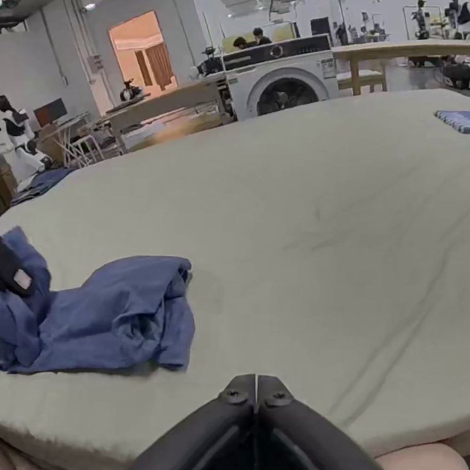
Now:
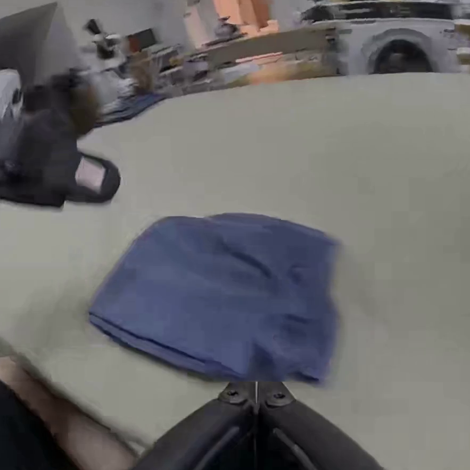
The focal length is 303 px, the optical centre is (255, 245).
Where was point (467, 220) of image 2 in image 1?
[319, 220]
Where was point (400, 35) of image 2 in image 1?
[281, 74]
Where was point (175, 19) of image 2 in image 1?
[82, 87]
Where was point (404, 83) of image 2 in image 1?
[283, 118]
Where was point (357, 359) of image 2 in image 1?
[227, 342]
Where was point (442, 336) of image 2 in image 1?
[295, 310]
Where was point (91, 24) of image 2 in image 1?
[1, 100]
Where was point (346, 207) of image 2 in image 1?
[219, 234]
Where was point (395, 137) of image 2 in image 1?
[265, 169]
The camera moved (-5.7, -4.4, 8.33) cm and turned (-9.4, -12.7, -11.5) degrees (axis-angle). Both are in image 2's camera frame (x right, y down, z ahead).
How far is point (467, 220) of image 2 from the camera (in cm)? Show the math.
Match in image 1: (319, 220)
Lens distortion: too large to triangulate
Estimated depth ~ 30.0 cm
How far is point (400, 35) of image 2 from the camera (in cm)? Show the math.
Match in image 1: (281, 74)
Lens distortion: too large to triangulate
Estimated depth ~ 111.0 cm
